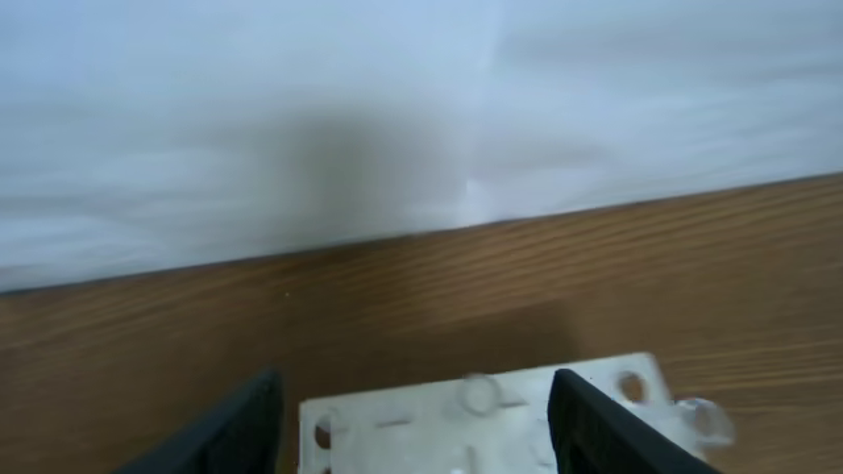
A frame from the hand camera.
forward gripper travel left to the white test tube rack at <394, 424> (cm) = 6.8
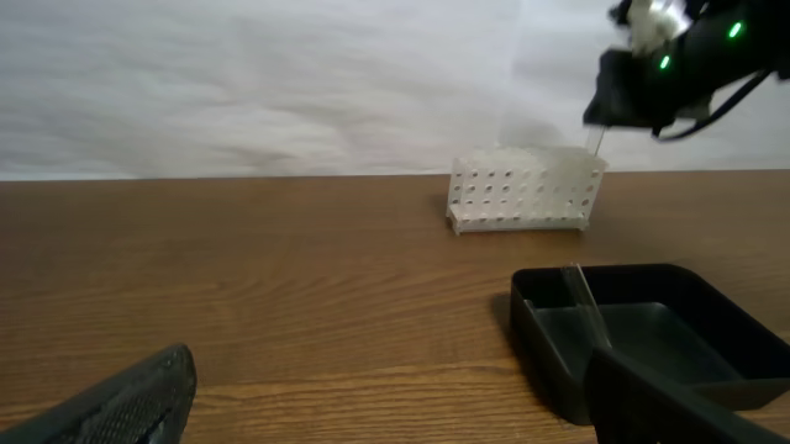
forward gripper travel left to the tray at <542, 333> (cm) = 17.0
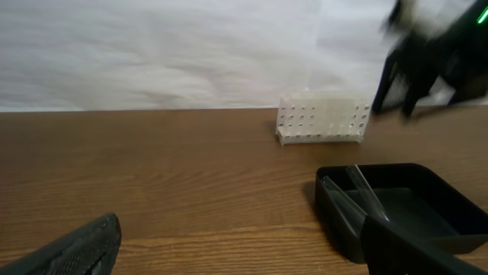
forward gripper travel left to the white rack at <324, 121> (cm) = 39.2
